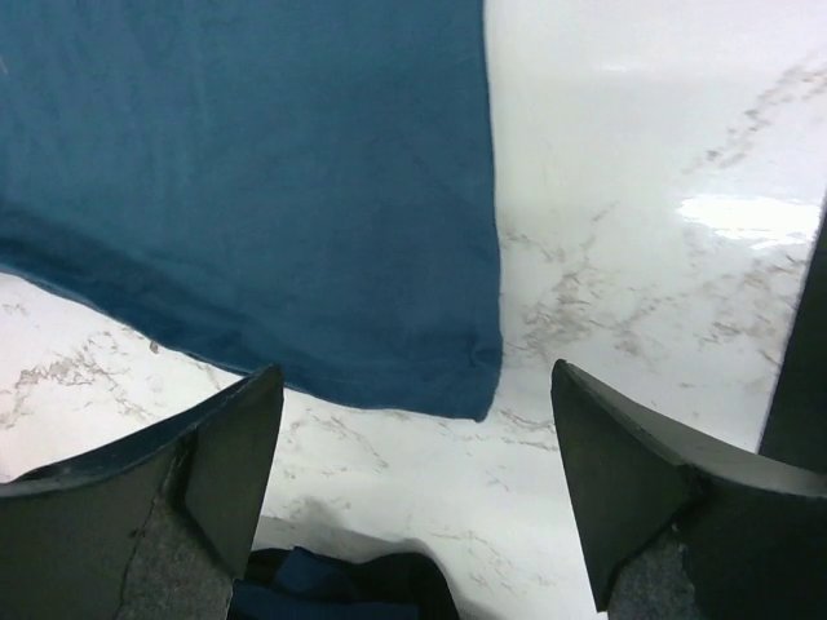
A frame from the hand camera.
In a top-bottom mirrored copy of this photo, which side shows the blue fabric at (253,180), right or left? left
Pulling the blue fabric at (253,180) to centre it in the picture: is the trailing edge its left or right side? left
